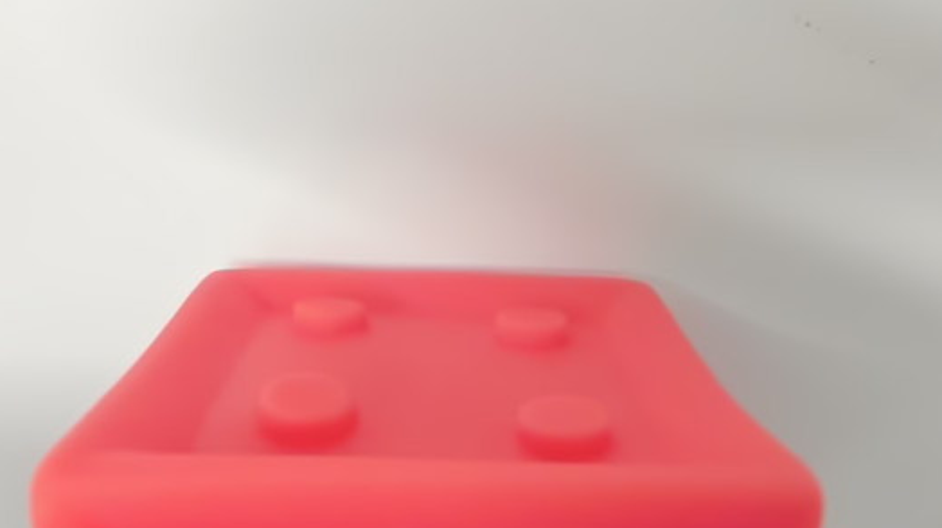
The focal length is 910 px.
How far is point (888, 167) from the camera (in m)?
0.111
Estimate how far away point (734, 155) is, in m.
0.111
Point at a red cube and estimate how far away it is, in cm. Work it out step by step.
Pixel: (371, 496)
Edge pixels: (35, 497), (818, 497)
Span in pixels = 818 - 35 = 783 px
Real span ≈ 5.7 cm
Distance from the camera = focal length * real span / span in pixels = 910 * 5.7 / 783 = 6.6 cm
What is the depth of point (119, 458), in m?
0.066
